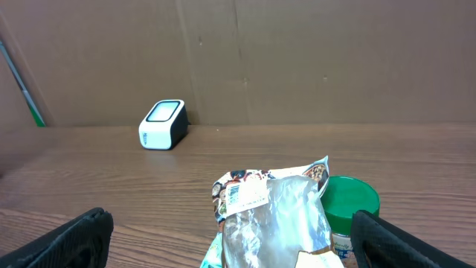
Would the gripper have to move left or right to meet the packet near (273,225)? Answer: right
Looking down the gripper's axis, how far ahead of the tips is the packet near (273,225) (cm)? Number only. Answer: 9.3
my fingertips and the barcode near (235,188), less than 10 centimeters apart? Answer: no
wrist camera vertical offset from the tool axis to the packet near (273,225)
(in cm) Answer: down by 9.6
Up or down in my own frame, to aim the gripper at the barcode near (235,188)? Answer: down
